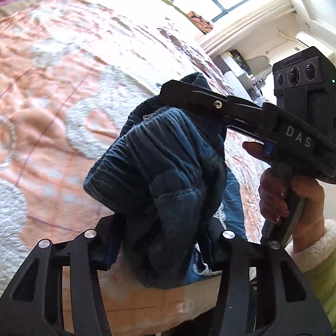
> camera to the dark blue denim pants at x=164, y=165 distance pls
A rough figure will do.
9 centimetres
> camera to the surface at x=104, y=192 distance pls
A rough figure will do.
9 centimetres
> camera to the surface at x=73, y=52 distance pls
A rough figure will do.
18 centimetres
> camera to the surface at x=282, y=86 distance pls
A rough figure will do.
13 centimetres
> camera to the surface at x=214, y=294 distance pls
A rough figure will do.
20 centimetres
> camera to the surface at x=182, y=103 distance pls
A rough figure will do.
10 centimetres
